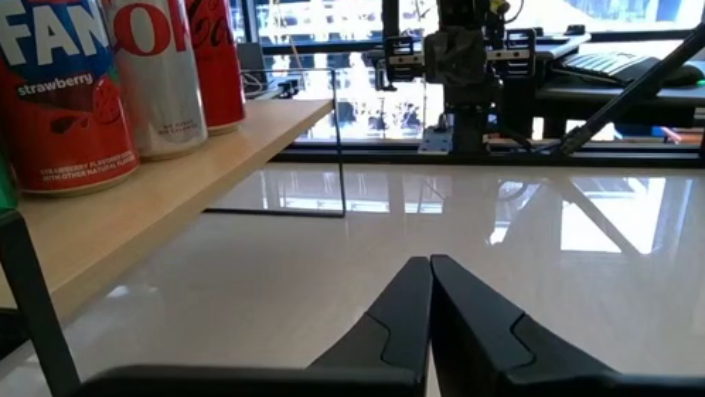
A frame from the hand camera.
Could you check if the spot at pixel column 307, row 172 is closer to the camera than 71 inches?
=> Yes.
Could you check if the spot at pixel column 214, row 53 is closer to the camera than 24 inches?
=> Yes.
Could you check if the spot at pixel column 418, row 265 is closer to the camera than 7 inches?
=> Yes.
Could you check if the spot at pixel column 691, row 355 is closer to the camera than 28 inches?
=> Yes.
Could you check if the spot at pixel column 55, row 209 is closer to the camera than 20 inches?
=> Yes.
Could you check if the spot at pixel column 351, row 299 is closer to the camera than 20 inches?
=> Yes.
